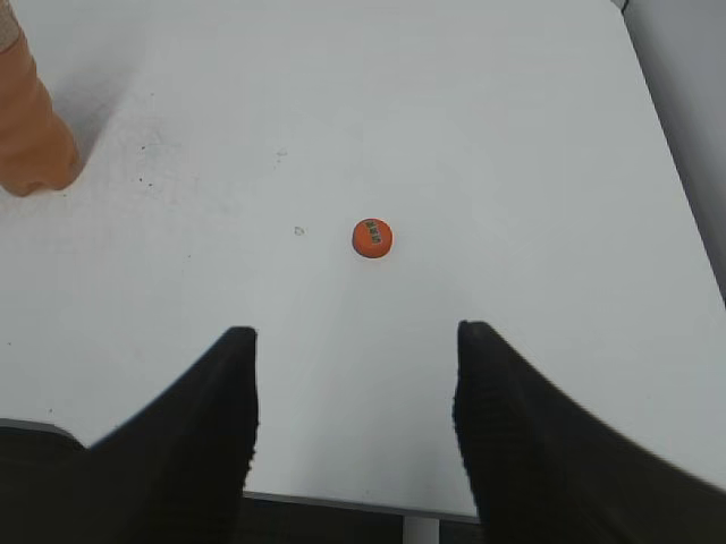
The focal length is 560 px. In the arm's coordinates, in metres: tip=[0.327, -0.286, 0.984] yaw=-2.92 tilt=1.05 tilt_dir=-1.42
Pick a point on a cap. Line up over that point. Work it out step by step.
Cap: pixel (373, 237)
Spot straight below the gripper: (307, 538)
Gap right in the image: about 0.038 m
Gap up in the image: about 0.192 m
Image right, in the arm's axes = (cos(yaw), sin(yaw)) = (cos(-2.92), sin(-2.92)) = (-0.976, -0.220)
Image up, in the arm's axes = (-sin(yaw), cos(yaw)) = (0.220, -0.976)
Move = gap right * image right + gap up * image up = 0.038 * (-0.976, -0.220) + 0.192 * (0.220, -0.976) = (0.005, -0.196) m
New position = tip + move = (0.327, -0.286) + (0.005, -0.196) = (0.332, -0.482) m
Distance to move = sqrt(0.005^2 + (-0.196)^2) = 0.196 m
Lined up before moving (within 0.02 m)? 0.196 >= 0.02, so no
